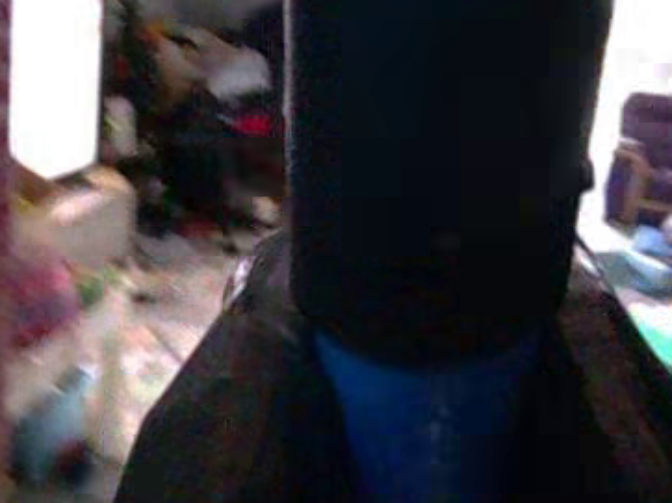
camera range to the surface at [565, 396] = 7 centimetres.
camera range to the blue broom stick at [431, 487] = 7 centimetres.
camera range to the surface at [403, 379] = 7 centimetres.
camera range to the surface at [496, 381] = 7 centimetres.
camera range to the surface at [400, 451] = 7 centimetres.
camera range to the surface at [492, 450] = 7 centimetres.
